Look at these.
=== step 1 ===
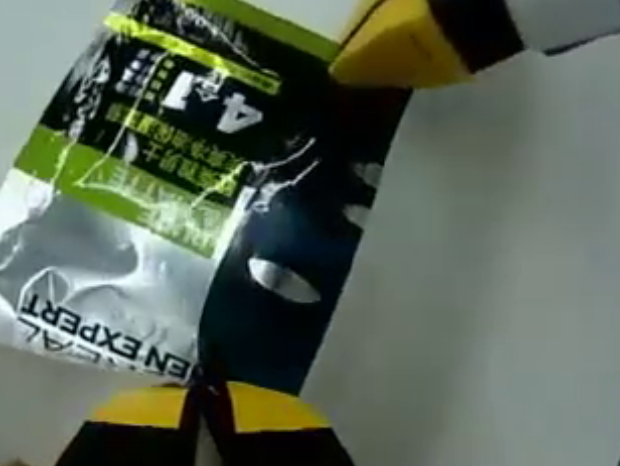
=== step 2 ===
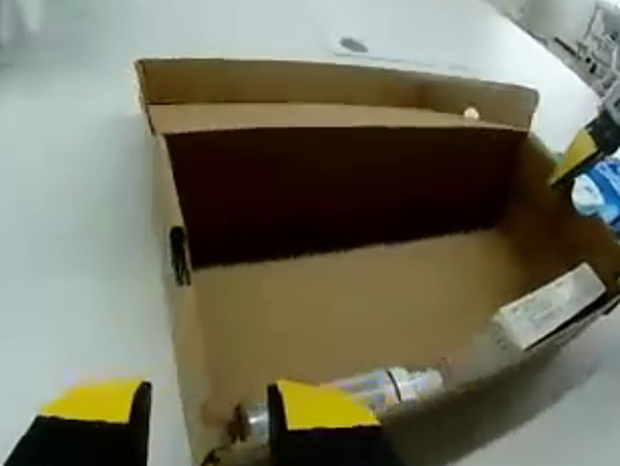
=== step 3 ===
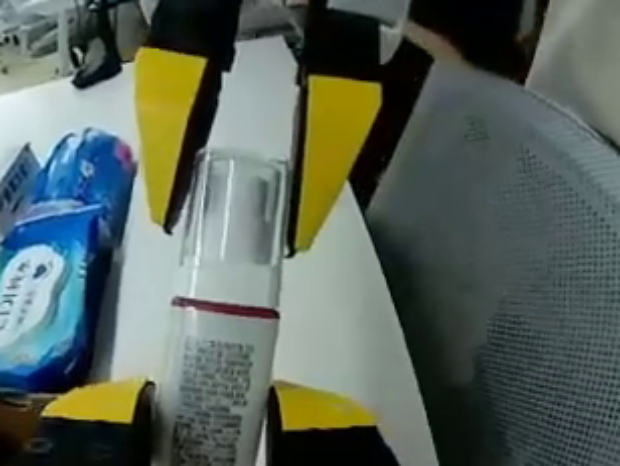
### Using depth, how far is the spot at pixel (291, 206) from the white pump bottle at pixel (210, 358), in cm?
4.4 cm

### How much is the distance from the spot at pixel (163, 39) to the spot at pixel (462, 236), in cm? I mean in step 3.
24.8 cm

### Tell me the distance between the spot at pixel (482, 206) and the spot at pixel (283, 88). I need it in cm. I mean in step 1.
9.3 cm

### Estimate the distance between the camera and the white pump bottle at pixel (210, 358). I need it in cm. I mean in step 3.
9.6 cm

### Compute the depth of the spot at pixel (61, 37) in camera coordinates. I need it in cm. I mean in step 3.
174.3 cm

